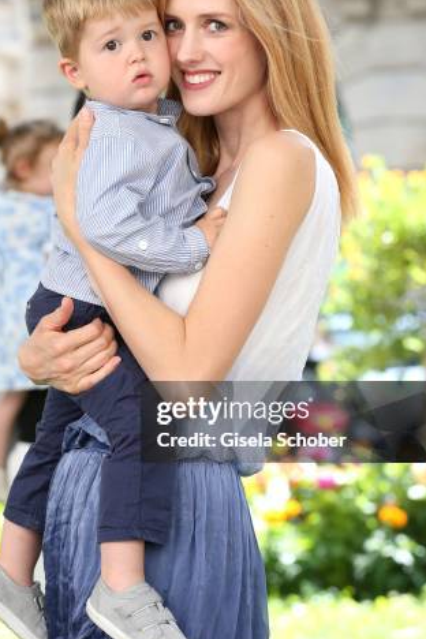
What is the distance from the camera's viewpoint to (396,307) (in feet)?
42.8

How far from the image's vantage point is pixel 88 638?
3.63m

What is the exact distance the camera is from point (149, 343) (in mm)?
3494

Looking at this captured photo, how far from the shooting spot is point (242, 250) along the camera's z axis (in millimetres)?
3541

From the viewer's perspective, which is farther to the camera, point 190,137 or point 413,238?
point 413,238

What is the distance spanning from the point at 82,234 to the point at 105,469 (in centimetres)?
32

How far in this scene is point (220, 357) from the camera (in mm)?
3528

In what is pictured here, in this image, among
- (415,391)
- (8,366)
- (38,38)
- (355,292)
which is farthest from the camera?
(38,38)

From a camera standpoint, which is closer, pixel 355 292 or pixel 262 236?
pixel 262 236

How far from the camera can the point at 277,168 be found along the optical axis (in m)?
3.60

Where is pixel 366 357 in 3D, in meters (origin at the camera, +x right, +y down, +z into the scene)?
(0.74, 0.18, 12.81)

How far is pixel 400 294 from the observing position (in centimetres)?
1299

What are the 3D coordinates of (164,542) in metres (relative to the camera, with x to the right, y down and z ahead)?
(-0.07, 0.30, 3.61)

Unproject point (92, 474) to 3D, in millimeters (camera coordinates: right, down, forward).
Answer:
(-167, 214, 3672)

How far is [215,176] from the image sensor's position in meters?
3.99

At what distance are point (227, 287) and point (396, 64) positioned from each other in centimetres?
1863

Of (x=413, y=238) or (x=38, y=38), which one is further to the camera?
(x=38, y=38)

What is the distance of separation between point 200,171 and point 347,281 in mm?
9202

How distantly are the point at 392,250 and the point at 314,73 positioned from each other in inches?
368

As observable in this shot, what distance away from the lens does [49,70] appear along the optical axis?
2351 centimetres

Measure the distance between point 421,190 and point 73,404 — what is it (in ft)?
31.3

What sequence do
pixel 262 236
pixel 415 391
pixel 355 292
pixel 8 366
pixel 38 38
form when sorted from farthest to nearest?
pixel 38 38, pixel 355 292, pixel 8 366, pixel 415 391, pixel 262 236

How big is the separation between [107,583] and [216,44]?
0.78 metres
